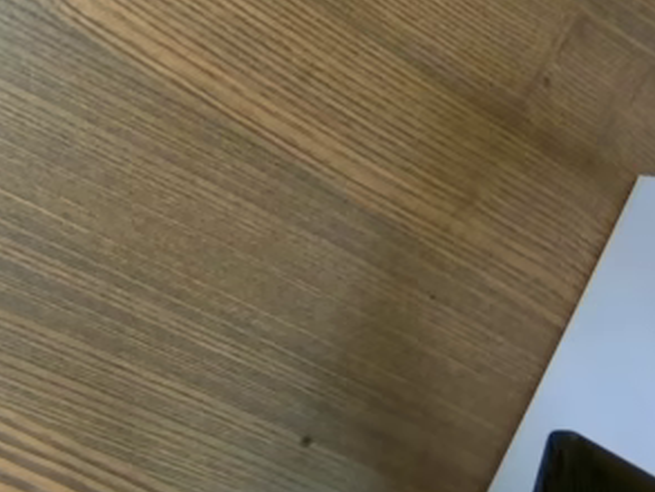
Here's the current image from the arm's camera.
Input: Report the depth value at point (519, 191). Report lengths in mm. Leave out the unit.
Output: 279
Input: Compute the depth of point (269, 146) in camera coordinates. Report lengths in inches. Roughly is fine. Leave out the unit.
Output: 10
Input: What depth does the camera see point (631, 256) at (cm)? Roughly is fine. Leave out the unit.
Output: 28
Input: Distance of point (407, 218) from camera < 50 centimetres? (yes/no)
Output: yes
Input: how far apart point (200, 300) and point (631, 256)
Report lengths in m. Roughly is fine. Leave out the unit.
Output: 0.15
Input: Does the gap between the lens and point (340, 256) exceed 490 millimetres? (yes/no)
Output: no
